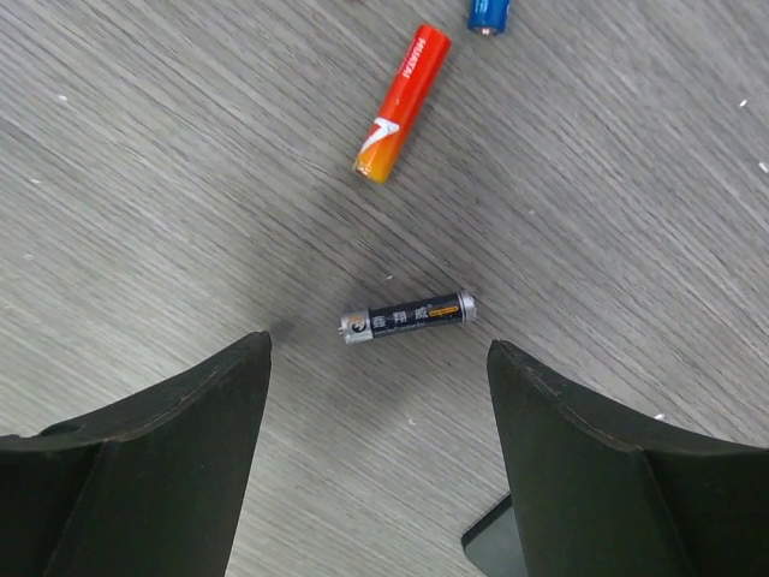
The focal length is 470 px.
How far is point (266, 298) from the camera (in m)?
0.150
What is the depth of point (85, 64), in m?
0.128
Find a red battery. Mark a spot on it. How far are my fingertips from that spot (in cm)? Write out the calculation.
Where the fingertips would meet: pixel (377, 345), depth ~ 14.9 cm
Red battery: pixel (421, 66), depth ~ 12.5 cm
Forward = object depth - fingertip depth = 12.5 - 14.9 = -2.4 cm
Right of the fingertips ~ 1.2 cm
Down from the fingertips ~ -7.7 cm
Distance = sqrt(forward**2 + right**2 + down**2) = sqrt((-2.4)**2 + 1.2**2 + (-7.7)**2) = 8.2 cm
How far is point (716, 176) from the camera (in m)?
0.146
